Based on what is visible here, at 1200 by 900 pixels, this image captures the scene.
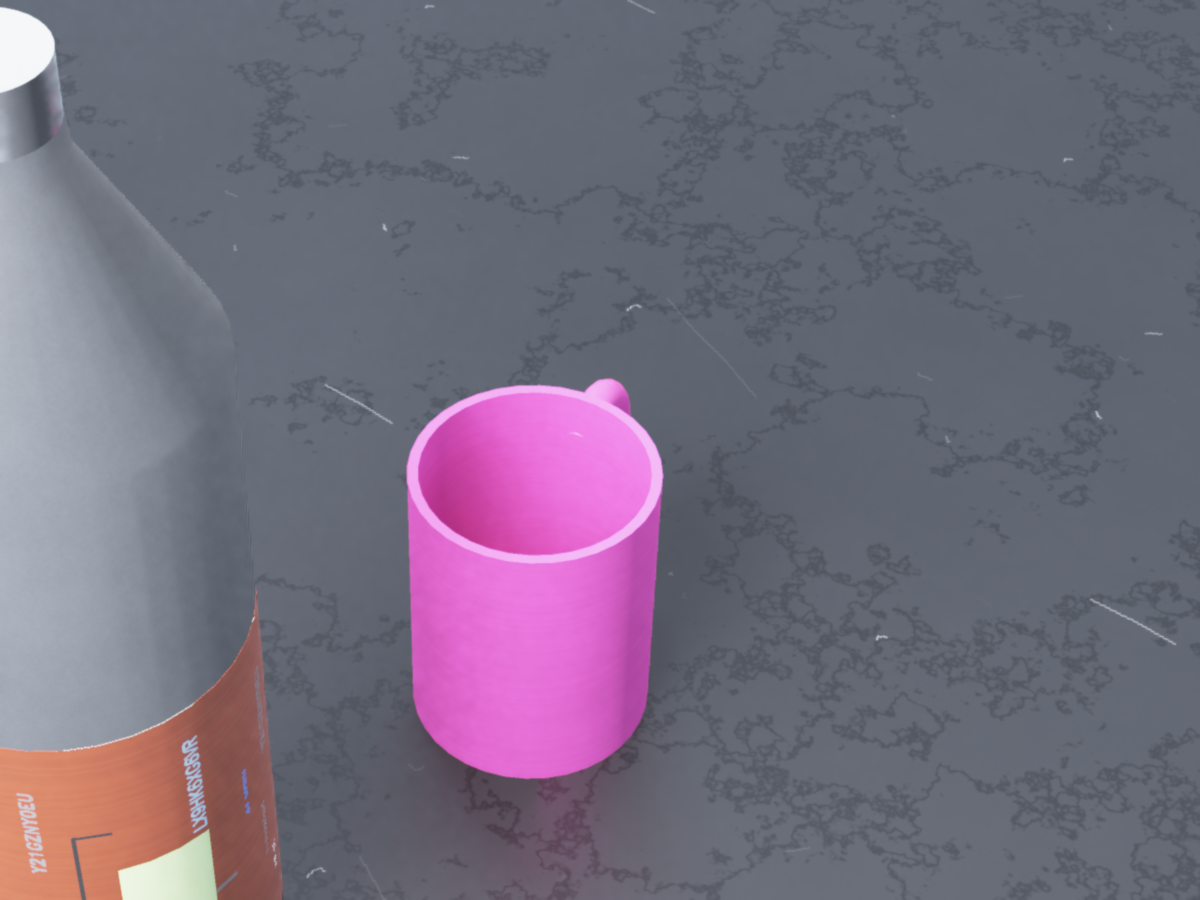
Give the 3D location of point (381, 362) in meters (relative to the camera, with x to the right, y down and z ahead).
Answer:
(-0.077, -0.031, 0.886)

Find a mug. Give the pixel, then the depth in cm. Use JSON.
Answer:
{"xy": [533, 622], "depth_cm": 70.5}

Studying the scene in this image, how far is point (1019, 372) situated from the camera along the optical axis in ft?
2.930

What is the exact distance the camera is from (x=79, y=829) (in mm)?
576

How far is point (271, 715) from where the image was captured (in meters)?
0.767

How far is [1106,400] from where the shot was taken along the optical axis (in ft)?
2.900

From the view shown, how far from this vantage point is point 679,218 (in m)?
0.951

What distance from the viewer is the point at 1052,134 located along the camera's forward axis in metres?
0.997

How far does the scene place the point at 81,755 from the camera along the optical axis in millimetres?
558

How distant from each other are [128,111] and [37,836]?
18.54 inches

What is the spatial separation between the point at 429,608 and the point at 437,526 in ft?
0.118

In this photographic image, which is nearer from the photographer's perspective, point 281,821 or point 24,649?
point 24,649

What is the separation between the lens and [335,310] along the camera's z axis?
90.5 centimetres

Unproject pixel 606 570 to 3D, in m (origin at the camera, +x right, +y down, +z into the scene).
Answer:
(0.002, 0.034, 0.700)

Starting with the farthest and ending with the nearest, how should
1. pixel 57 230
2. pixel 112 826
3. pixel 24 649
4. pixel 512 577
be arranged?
pixel 512 577 → pixel 112 826 → pixel 24 649 → pixel 57 230

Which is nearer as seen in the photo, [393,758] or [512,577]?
[512,577]

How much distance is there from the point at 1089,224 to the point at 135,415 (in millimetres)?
534

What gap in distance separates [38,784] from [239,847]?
69 mm
